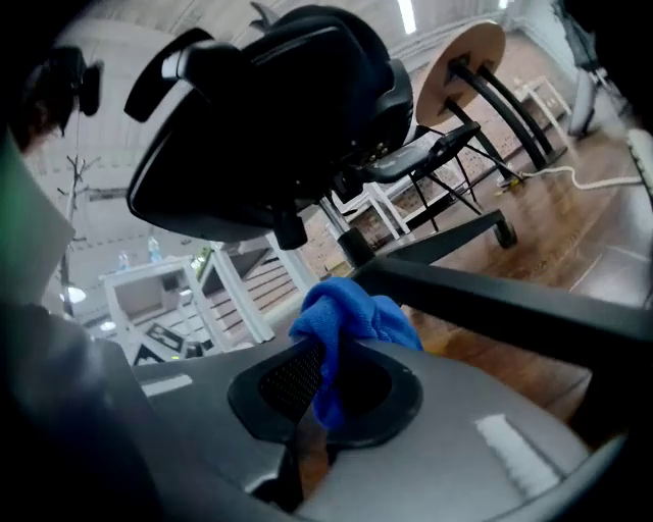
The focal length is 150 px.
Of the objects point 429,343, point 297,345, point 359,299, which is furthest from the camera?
point 429,343

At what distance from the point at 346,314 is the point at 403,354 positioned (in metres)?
0.044

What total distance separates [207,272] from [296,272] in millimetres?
958

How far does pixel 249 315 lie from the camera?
0.888 m

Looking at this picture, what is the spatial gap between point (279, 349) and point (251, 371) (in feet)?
0.070

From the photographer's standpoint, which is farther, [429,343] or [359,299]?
[429,343]

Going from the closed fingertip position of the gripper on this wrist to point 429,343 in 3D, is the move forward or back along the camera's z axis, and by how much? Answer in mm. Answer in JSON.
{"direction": "forward", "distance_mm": 105}

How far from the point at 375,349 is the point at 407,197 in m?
2.748

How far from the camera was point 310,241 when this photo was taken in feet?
10.633

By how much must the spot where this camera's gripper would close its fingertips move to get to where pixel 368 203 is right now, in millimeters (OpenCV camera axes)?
(598, -821, 2034)

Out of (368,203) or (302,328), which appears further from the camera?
(368,203)

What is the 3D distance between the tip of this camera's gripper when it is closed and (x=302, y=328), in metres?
0.014

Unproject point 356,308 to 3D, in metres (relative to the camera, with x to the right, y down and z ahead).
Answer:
(0.019, 0.035, 0.099)

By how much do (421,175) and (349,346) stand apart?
1017mm

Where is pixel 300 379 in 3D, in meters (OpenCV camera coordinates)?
(-0.017, 0.077, 0.079)

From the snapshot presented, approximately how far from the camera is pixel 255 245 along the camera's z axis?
41.31 inches

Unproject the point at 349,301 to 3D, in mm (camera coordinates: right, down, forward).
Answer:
(14, 30, 100)

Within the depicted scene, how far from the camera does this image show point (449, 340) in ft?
0.611

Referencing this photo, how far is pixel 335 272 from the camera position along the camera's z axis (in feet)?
7.577

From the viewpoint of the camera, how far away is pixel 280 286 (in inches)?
115.72

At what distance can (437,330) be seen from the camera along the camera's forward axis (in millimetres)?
223

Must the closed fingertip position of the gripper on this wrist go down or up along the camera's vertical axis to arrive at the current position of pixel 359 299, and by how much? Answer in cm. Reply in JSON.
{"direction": "up", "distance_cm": 2.3}

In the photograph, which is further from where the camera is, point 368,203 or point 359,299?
point 368,203

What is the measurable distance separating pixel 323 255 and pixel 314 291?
3050 mm

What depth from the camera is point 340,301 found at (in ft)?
0.334

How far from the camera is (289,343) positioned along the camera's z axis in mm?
83

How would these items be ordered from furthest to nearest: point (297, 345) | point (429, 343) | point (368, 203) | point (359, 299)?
1. point (368, 203)
2. point (429, 343)
3. point (359, 299)
4. point (297, 345)
